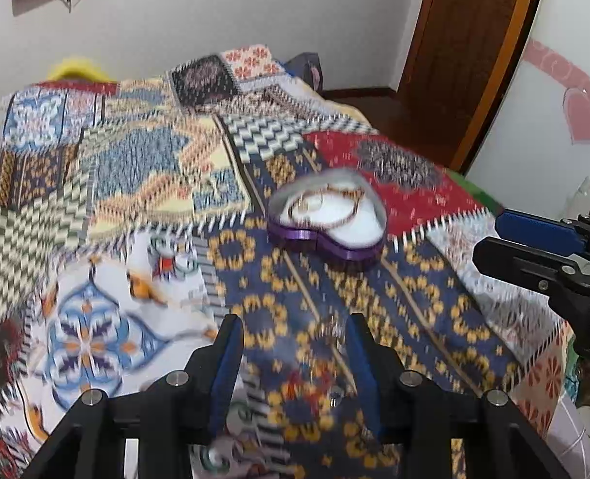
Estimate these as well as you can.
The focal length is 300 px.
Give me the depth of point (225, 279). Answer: It's about 22.7 cm away.
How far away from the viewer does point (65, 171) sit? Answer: Maybe 34.8 cm.
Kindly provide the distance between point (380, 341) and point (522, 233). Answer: 12.0 cm
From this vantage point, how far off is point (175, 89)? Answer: The camera is 61.0 cm from point (175, 89).
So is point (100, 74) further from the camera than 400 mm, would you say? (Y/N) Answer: Y
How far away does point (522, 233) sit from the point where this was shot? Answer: 13.7 cm or so.
